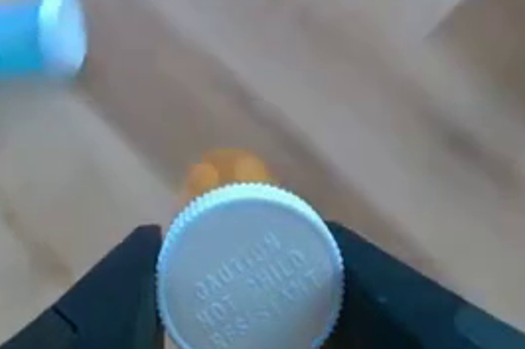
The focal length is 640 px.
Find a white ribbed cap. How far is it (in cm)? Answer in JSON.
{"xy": [249, 279], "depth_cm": 8.9}
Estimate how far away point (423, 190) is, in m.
0.210
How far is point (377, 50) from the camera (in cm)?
21.7
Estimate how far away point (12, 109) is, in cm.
23.4
